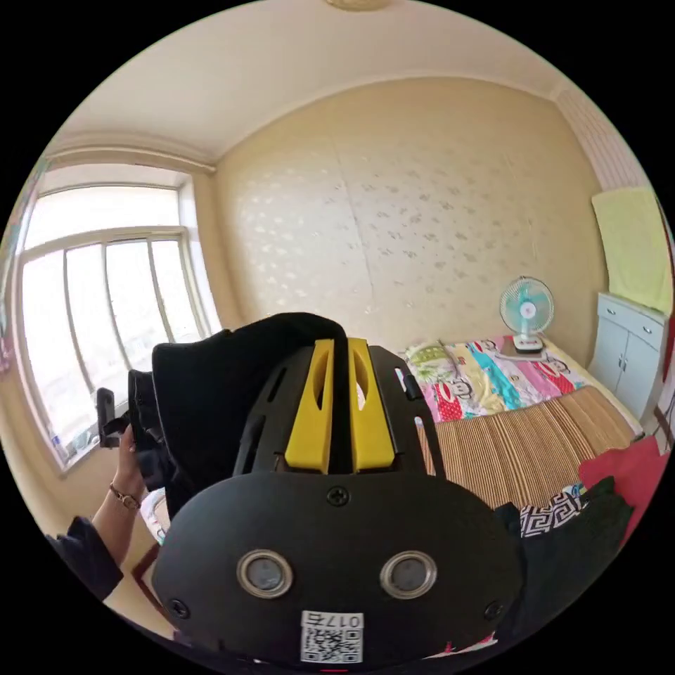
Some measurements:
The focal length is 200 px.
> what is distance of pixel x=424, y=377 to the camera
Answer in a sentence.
Looking through the camera, pixel x=424, y=377 is about 3.5 feet away.
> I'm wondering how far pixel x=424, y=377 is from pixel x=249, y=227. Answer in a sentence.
The direct distance between pixel x=249, y=227 and pixel x=424, y=377 works out to 6.0 feet.
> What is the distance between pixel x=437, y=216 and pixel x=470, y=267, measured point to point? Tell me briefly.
Straight-line distance, pixel x=437, y=216 to pixel x=470, y=267: 1.3 feet.
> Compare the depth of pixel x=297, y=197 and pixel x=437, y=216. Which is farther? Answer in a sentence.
Between pixel x=437, y=216 and pixel x=297, y=197, the one that lies farther from the camera is pixel x=297, y=197.
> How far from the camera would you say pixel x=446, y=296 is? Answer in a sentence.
In this image, the depth of pixel x=446, y=296 is roughly 4.0 feet.
